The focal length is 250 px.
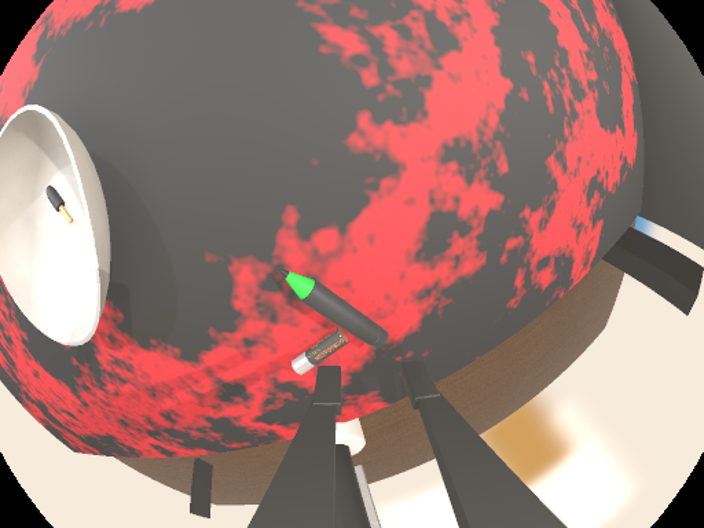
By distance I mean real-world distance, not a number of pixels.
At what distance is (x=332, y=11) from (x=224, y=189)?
132 millimetres

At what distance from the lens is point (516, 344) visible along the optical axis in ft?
6.34

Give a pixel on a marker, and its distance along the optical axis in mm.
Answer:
(336, 310), 163 mm

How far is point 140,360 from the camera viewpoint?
0.540 feet

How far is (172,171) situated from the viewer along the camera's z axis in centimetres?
11.7

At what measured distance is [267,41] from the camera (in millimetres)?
98

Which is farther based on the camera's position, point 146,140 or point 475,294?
point 475,294

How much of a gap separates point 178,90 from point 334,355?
230 millimetres

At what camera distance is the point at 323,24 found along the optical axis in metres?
0.10

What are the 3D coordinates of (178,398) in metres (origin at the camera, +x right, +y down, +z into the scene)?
(-0.186, 0.143, 0.192)

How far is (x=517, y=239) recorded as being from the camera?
0.20 m

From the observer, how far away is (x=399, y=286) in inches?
7.39

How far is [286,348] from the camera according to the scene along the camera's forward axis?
19.0 centimetres

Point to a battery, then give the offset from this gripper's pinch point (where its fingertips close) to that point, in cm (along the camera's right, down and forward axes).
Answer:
[319,351], offset (-3.4, 1.6, 7.0)

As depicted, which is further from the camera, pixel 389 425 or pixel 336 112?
pixel 389 425

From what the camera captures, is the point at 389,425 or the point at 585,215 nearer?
the point at 585,215

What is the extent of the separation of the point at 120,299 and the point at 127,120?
0.447 ft

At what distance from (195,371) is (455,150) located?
28.2 centimetres

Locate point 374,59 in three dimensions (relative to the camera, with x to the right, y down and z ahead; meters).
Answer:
(0.014, -0.125, 0.115)
